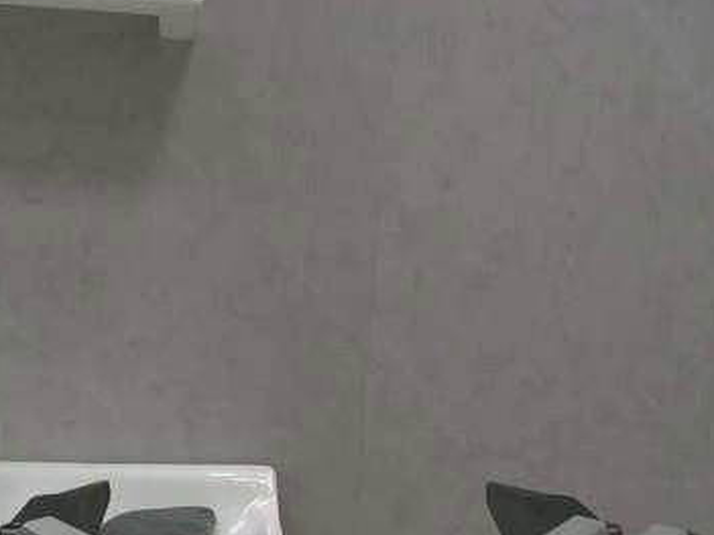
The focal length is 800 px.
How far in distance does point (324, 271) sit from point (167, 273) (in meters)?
0.136

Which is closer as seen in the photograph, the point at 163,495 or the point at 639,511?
the point at 163,495

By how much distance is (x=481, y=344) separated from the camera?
0.740 m

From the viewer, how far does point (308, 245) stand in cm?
69.4

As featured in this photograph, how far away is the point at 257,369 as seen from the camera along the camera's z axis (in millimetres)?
695

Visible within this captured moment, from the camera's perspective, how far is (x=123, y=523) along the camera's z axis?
589 mm

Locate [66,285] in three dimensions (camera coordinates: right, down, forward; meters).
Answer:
(-0.247, 0.015, 0.650)

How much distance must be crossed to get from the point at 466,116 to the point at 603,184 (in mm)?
142

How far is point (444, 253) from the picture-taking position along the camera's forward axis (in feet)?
2.370

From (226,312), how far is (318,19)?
25.9 centimetres

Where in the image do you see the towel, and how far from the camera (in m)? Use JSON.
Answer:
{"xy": [155, 533], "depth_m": 0.567}

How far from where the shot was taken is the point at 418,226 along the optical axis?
0.714 m

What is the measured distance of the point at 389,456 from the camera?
73.2cm

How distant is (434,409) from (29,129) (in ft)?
1.414

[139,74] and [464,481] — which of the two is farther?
[464,481]

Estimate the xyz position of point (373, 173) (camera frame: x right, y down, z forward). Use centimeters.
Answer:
(1.2, -8.1, 70.0)

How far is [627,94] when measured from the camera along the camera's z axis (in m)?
0.745

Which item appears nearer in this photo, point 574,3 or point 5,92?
point 5,92
